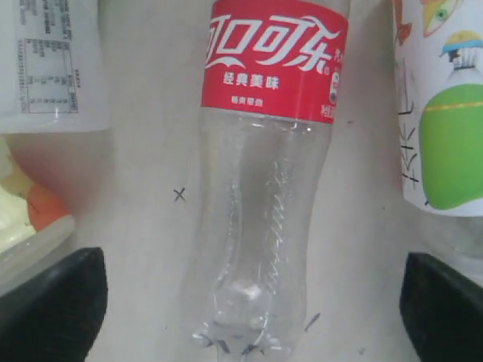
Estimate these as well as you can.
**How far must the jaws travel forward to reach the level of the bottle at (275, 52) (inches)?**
~2.4 inches

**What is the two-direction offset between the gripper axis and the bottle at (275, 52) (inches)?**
0.2 inches right and 2.5 inches up

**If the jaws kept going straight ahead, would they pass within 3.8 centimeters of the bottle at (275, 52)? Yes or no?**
no

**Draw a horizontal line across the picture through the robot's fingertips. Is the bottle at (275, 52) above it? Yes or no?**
yes

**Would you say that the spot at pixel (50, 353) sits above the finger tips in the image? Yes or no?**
no

